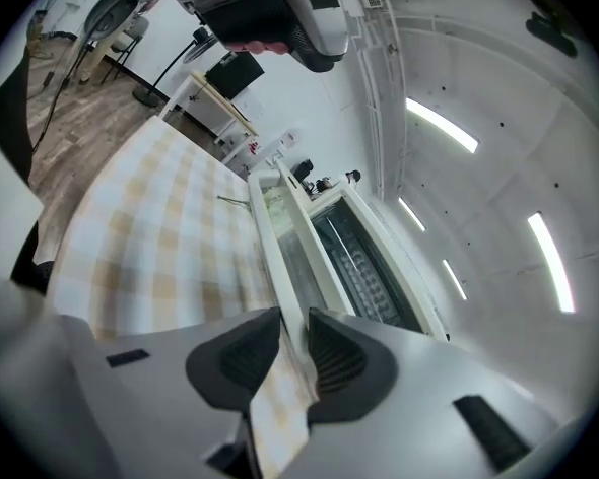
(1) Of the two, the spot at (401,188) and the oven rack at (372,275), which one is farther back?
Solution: The spot at (401,188) is more distant.
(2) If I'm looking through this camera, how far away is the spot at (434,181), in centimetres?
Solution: It's 318.6 cm away.
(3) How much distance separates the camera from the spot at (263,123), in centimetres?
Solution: 230.9 cm from the camera.
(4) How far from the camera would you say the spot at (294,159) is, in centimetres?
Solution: Roughly 320.9 cm.
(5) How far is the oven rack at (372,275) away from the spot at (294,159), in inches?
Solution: About 136.4 in apart.
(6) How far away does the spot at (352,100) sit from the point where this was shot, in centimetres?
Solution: Close to 243.1 cm.
